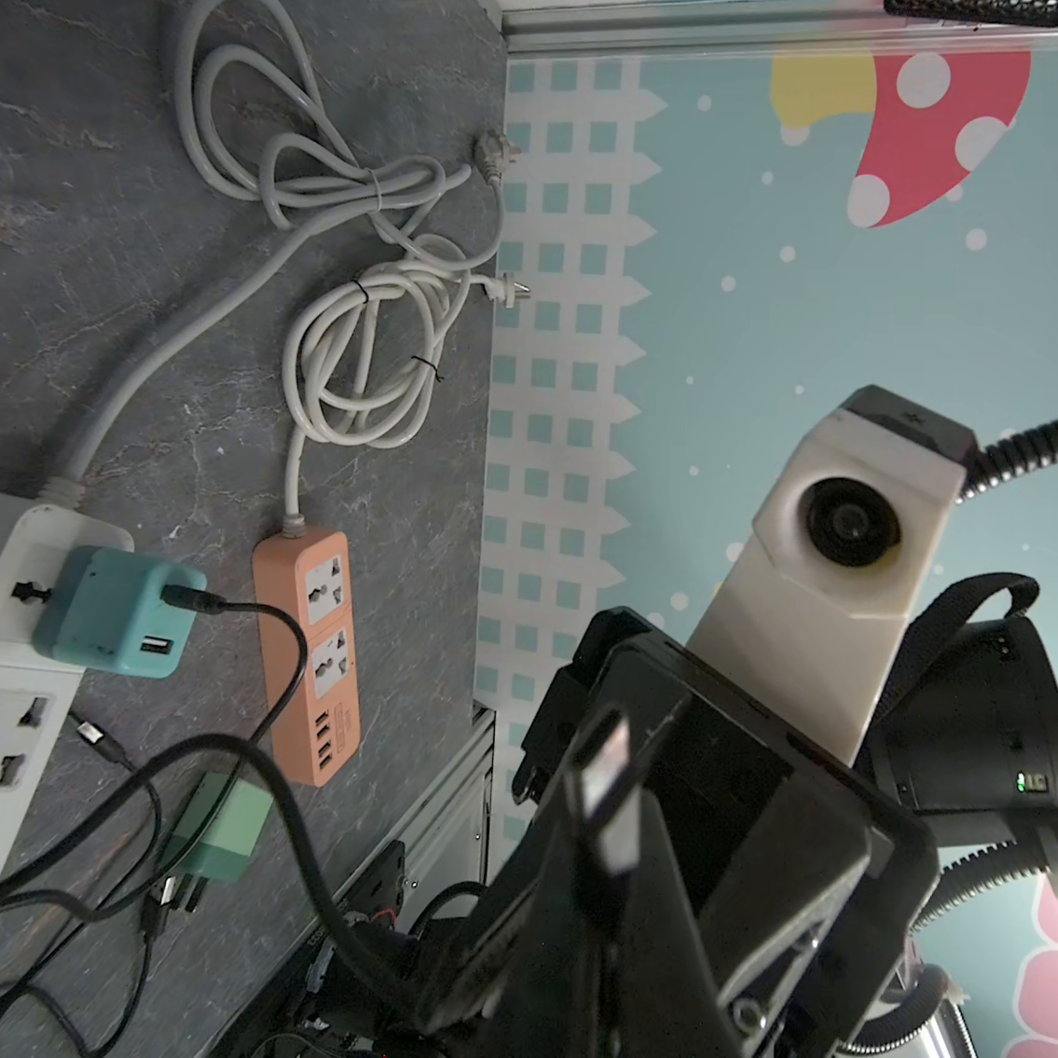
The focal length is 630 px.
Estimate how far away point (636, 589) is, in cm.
71.7
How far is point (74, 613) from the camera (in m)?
0.232
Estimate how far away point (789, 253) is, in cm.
64.2
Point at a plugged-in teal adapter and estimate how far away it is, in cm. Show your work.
Location: (107, 625)
Endpoints: (52, 591), (188, 634)
Apparent span = √((188 − 52)² + (634 − 591)²) = 143 px
Actual span ≈ 5.3 cm
Depth = focal length × actual span / apparent span = 630 × 5.3 / 143 = 23.3 cm
